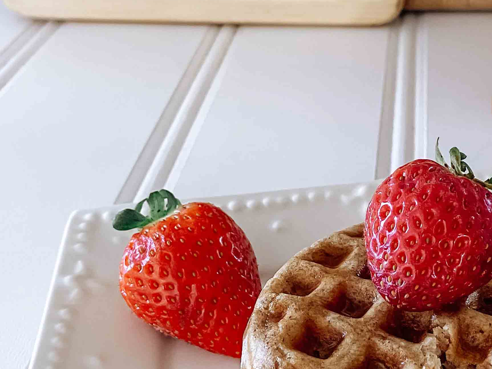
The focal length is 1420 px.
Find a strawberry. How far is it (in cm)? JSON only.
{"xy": [188, 272], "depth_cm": 37.1}
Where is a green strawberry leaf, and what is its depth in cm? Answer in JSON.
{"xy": [154, 211], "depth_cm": 38.5}
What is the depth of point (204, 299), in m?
0.370
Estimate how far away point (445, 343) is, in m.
0.346
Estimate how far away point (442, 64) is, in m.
0.562
